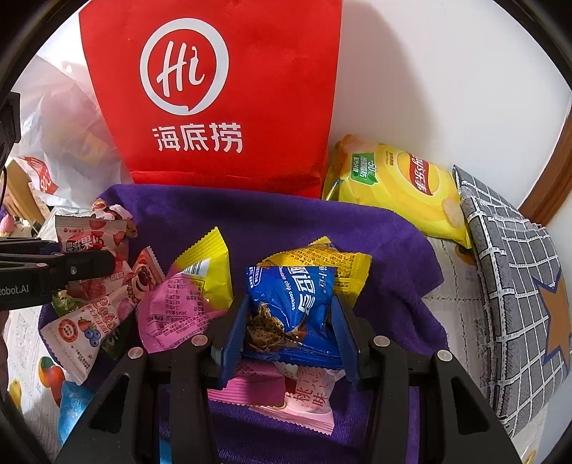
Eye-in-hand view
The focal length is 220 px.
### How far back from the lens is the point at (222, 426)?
0.107 m

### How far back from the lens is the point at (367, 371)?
0.063 m

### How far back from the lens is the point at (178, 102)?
0.130 m

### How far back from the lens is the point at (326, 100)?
0.120 m

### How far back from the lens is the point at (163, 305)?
0.098 m

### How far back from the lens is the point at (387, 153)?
0.216 m

